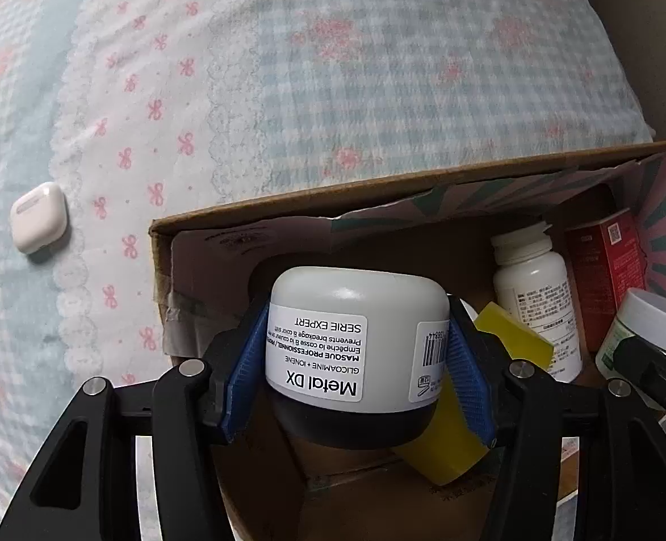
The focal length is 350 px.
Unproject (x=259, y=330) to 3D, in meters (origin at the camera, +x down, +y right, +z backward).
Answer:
(0.018, -0.022, -0.101)

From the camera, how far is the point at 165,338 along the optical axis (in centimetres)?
11.0

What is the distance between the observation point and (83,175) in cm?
20.2

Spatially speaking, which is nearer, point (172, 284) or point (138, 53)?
point (172, 284)

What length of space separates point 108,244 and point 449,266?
228 millimetres

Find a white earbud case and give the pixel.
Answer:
[41, 217]

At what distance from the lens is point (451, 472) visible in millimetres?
134

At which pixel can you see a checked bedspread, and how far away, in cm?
(359, 36), 21.6 cm

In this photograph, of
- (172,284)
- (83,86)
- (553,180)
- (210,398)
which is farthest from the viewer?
(83,86)

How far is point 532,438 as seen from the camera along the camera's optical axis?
0.059 m

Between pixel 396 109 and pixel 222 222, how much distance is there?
0.519 ft

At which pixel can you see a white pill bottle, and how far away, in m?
[532, 280], 0.181 m

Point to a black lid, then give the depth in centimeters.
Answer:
[352,427], 8.8 centimeters

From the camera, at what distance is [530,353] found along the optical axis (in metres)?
0.140

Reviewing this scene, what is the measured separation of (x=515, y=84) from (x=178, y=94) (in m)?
0.263

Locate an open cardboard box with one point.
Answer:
[415, 192]

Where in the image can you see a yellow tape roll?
[506, 337]

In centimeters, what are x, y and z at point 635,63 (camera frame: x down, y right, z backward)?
(-31.5, 49.9, -33.2)

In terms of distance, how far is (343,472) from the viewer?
0.207 metres

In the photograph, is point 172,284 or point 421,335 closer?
point 421,335

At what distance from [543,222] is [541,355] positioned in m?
0.089

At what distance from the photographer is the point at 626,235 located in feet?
0.607

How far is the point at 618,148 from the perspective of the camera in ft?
0.407
